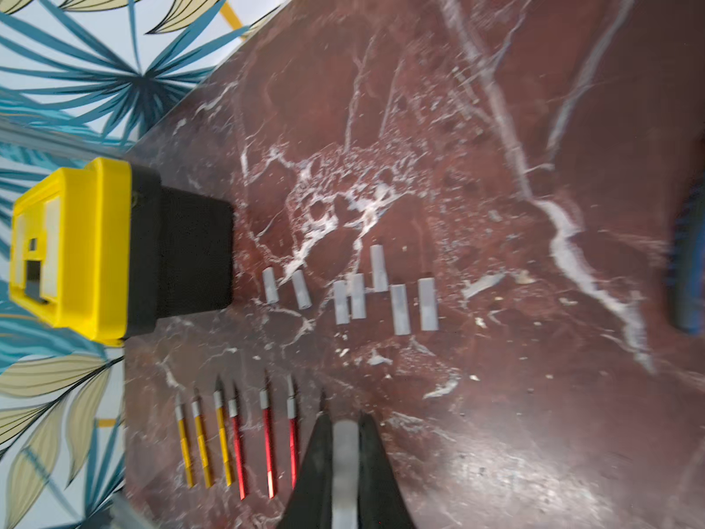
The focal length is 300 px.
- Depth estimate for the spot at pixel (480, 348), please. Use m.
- Approximately 0.232m.
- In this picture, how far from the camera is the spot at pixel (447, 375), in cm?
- Approximately 24.5cm.
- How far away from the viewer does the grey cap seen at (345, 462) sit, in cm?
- Approximately 8.3cm.
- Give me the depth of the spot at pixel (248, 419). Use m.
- Approximately 0.389m.
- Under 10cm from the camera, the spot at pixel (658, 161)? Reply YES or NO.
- NO.
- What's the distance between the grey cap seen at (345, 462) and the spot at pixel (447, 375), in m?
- Approximately 0.184m.
